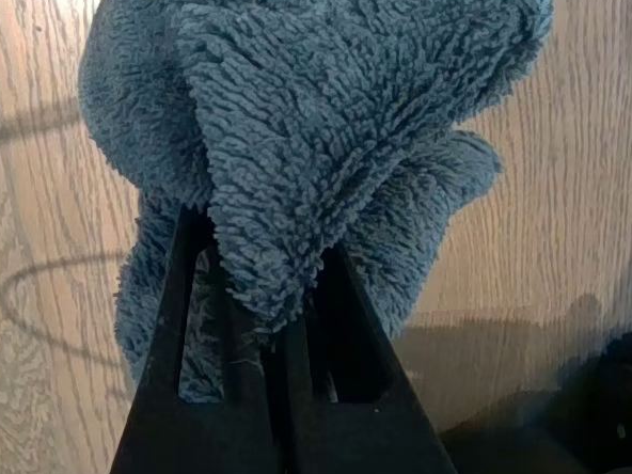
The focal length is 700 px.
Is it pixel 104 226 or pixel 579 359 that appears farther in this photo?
pixel 579 359

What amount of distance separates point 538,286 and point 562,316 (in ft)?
0.115

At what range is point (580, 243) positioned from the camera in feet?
1.820

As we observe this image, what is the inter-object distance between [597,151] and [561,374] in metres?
0.189

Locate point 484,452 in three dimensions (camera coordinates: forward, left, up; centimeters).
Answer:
(58.5, -13.0, -17.1)

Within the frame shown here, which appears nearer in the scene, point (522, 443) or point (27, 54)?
point (27, 54)

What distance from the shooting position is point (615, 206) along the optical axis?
1.786 feet

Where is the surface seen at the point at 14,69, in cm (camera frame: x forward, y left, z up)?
(43.4, 20.0, 11.2)

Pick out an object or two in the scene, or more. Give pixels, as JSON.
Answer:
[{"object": "cloth", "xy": [307, 44]}]

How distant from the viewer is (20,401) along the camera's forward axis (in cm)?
54.2

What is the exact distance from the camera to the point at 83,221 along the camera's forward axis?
48.6cm

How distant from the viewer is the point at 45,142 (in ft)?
1.501

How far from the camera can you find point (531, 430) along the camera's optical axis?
2.015 ft

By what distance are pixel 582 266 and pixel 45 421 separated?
44.2 centimetres

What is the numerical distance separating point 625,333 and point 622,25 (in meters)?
0.242

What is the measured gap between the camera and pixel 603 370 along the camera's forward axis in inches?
22.72

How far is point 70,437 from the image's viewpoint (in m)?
0.563
